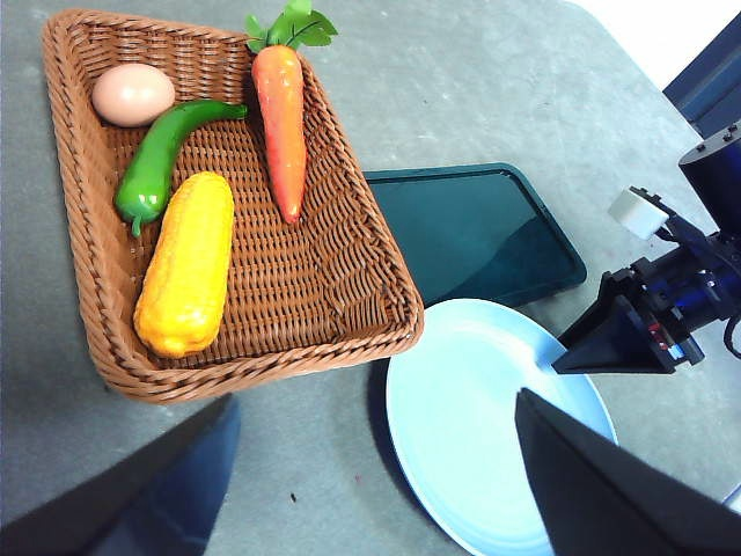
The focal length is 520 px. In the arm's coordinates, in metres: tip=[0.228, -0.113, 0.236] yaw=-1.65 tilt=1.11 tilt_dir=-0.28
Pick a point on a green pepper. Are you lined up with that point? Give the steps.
Green pepper: pixel (158, 161)
Spot straight below the gripper: below the image
Offset right in the image ≈ -0.100 m
Offset up in the image ≈ 0.236 m
Image right, in the arm's axes = (cos(yaw), sin(yaw)) = (cos(-1.65), sin(-1.65)) = (-0.079, -0.997)
Image up, in the arm's axes = (-sin(yaw), cos(yaw)) = (0.997, -0.079)
Move = offset right × image right + offset up × image up = -0.100 × (-0.079, -0.997) + 0.236 × (0.997, -0.079) = (0.243, 0.081) m
Target = tip + move = (0.228, -0.113) + (0.243, 0.081) = (0.471, -0.032) m
Length of the move = √(0.243² + 0.081²) = 0.256 m
Lined up (within 0.02 m)? 0.256 ≥ 0.02, so no
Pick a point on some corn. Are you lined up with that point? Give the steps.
Corn: pixel (185, 265)
Spot straight below the gripper: below the image
Offset right in the image ≈ -0.063 m
Offset up in the image ≈ 0.147 m
Image right, in the arm's axes = (cos(yaw), sin(yaw)) = (cos(-1.65), sin(-1.65)) = (-0.079, -0.997)
Image up, in the arm's axes = (-sin(yaw), cos(yaw)) = (0.997, -0.079)
Move = offset right × image right + offset up × image up = -0.063 × (-0.079, -0.997) + 0.147 × (0.997, -0.079) = (0.152, 0.051) m
Target = tip + move = (0.228, -0.113) + (0.152, 0.051) = (0.380, -0.062) m
Length of the move = √(0.152² + 0.051²) = 0.160 m
Lined up (within 0.02 m)? 0.160 ≥ 0.02, so no
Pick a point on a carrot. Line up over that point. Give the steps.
Carrot: pixel (280, 110)
Spot straight below the gripper: below the image
Offset right in the image ≈ -0.031 m
Offset up in the image ≈ 0.311 m
Image right, in the arm's axes = (cos(yaw), sin(yaw)) = (cos(-1.65), sin(-1.65)) = (-0.079, -0.997)
Image up, in the arm's axes = (-sin(yaw), cos(yaw)) = (0.997, -0.079)
Move = offset right × image right + offset up × image up = -0.031 × (-0.079, -0.997) + 0.311 × (0.997, -0.079) = (0.313, 0.006) m
Target = tip + move = (0.228, -0.113) + (0.313, 0.006) = (0.541, -0.107) m
Length of the move = √(0.313² + 0.006²) = 0.313 m
Lined up already (within 0.02 m)? 0.313 ≥ 0.02, so no
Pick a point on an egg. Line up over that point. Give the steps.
Egg: pixel (131, 93)
Spot straight below the gripper: below the image
Offset right in the image ≈ -0.132 m
Offset up in the image ≈ 0.287 m
Image right, in the arm's axes = (cos(yaw), sin(yaw)) = (cos(-1.65), sin(-1.65)) = (-0.079, -0.997)
Image up, in the arm's axes = (-sin(yaw), cos(yaw)) = (0.997, -0.079)
Move = offset right × image right + offset up × image up = -0.132 × (-0.079, -0.997) + 0.287 × (0.997, -0.079) = (0.297, 0.109) m
Target = tip + move = (0.228, -0.113) + (0.297, 0.109) = (0.525, -0.004) m
Length of the move = √(0.297² + 0.109²) = 0.316 m
Lined up already (within 0.02 m)? 0.316 ≥ 0.02, so no
